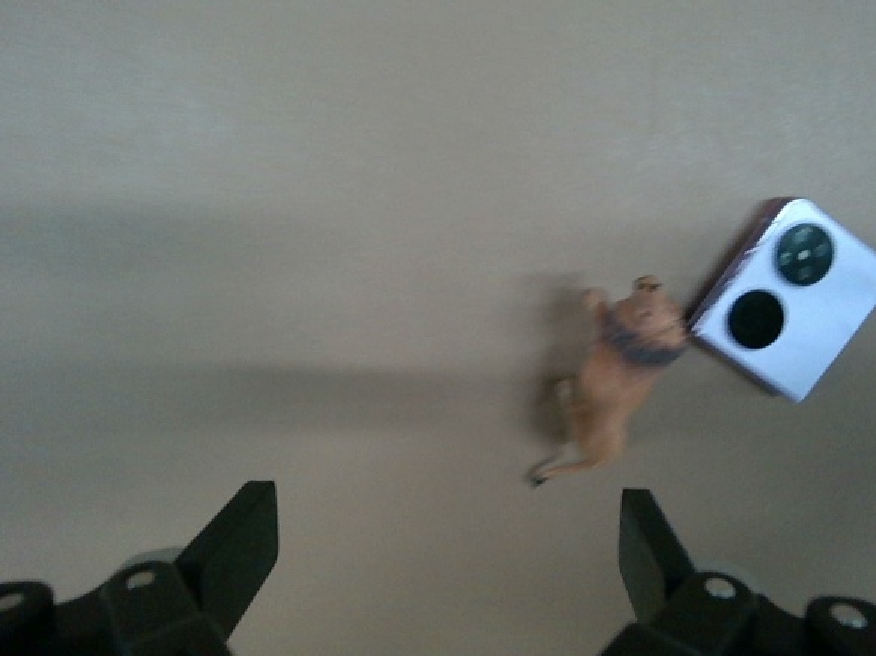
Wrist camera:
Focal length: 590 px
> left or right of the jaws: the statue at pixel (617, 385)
Right.
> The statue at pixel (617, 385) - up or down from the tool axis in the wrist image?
Up.
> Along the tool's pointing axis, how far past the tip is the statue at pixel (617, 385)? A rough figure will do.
~0.09 metres.
